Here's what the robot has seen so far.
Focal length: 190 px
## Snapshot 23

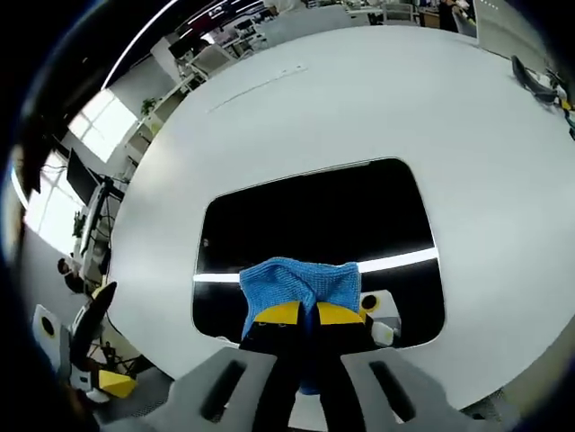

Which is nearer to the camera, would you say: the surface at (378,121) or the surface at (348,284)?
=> the surface at (348,284)
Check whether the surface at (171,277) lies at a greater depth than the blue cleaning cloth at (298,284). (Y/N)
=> Y
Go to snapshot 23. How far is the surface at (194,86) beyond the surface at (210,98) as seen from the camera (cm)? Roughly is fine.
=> 214 centimetres
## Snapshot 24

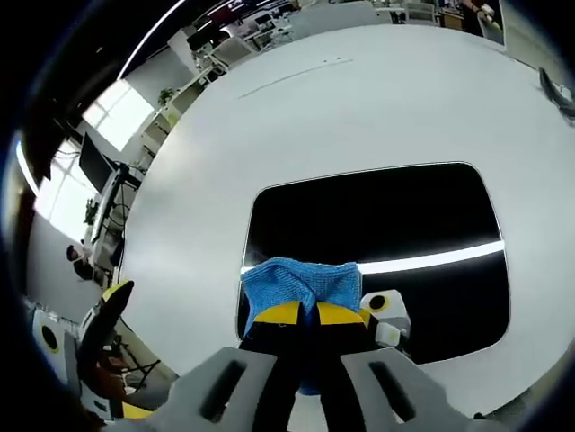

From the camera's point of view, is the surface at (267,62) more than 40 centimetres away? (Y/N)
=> Y
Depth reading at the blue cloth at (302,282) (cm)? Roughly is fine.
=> 11 centimetres
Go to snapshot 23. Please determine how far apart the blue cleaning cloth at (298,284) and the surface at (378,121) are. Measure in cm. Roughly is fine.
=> 20 centimetres
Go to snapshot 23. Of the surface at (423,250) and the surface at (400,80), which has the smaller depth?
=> the surface at (423,250)
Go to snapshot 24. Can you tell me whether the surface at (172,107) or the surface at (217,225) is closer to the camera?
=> the surface at (217,225)
